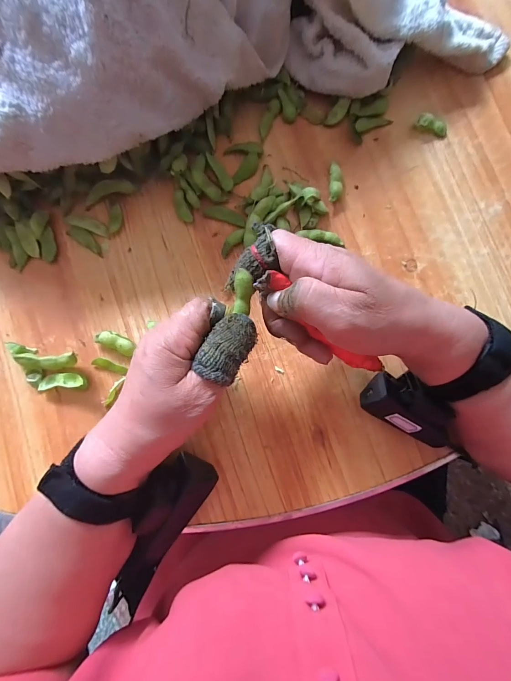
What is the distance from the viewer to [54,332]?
0.888ft

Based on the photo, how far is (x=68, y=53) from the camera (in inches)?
7.80

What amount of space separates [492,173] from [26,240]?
1.468 ft

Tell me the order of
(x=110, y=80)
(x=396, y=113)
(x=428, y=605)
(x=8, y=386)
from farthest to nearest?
1. (x=396, y=113)
2. (x=8, y=386)
3. (x=110, y=80)
4. (x=428, y=605)

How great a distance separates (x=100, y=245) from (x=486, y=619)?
365 millimetres

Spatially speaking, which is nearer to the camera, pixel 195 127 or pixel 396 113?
pixel 195 127

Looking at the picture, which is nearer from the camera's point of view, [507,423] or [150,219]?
[507,423]

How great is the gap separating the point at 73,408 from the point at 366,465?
256mm

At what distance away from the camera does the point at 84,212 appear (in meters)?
0.282

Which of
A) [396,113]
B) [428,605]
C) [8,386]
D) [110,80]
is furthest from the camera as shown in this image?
[396,113]

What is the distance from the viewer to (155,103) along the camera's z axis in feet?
0.765

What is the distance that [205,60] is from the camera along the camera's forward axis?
0.775 ft

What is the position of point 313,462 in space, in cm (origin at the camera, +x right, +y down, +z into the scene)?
(5.0, 10.6, 26.9)

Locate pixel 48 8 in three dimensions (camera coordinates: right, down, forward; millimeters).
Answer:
(-127, -203, 190)

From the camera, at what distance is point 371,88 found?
0.288 m

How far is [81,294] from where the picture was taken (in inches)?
10.83

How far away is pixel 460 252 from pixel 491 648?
29.0 cm

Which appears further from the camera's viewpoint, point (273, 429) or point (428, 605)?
point (273, 429)

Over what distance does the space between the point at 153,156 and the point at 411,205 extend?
24.5 centimetres

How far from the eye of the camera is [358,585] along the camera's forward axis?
0.190 meters

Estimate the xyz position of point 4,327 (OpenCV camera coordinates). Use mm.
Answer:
(-216, -12, 268)

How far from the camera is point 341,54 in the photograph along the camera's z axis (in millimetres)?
276

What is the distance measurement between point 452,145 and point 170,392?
360mm
